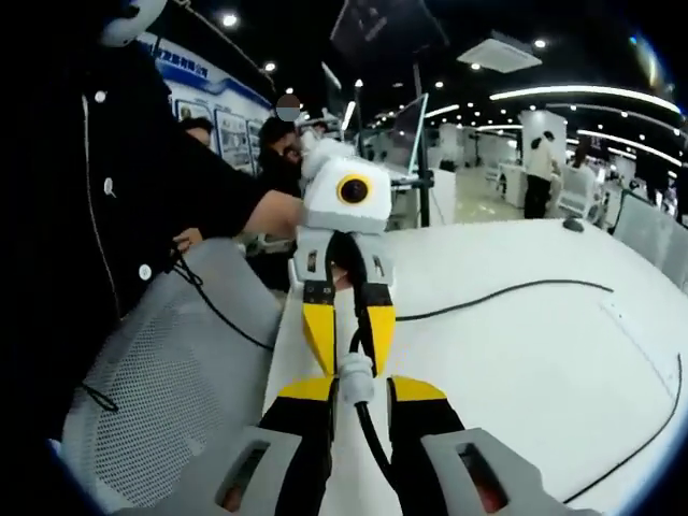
Which is closer to the camera if you compare point 277,369 and point 470,203? point 277,369
Report the depth value at point 475,272. (in inches) Digits only. 15.7
Distance of point 303,397 from camera < 1.4 inches? (yes/no) No.
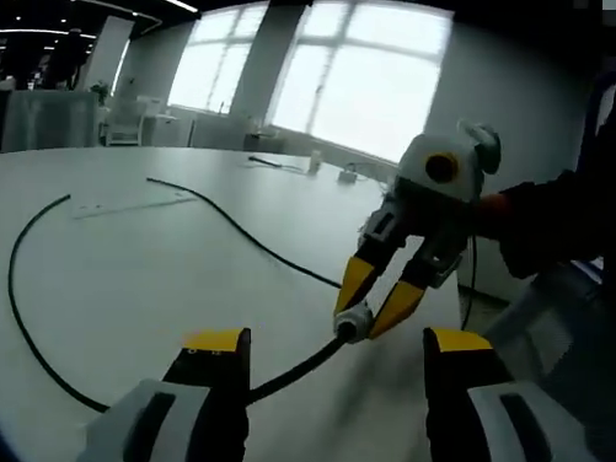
Which is closer to the camera if you compare point 167,172 and point 403,195? point 403,195
Report the depth value at point 380,183. (in inches) Digits only. 69.5
Distance of point 319,317 from camera < 8.5 inches? (yes/no) No.
